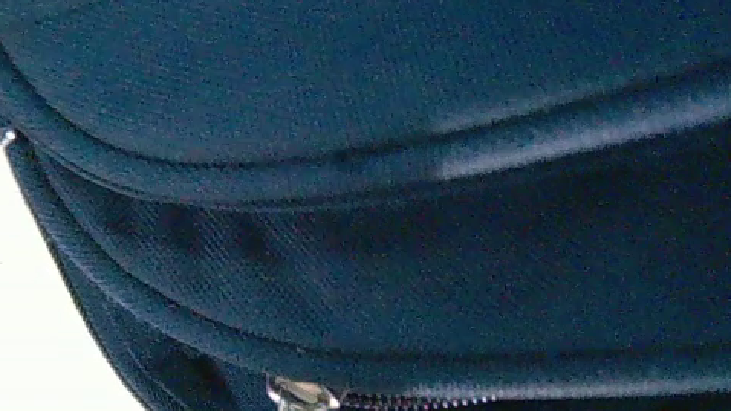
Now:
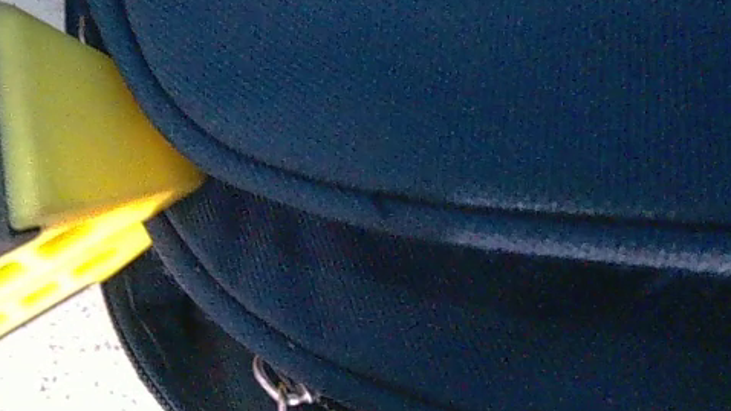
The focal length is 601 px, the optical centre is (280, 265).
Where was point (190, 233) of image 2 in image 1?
moved
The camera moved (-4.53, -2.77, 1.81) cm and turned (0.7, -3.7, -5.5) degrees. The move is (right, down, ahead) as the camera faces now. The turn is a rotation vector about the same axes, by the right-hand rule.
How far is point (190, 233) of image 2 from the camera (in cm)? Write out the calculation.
In image 1: it moved, so can't triangulate
Depth by eye ≈ 10.7 cm
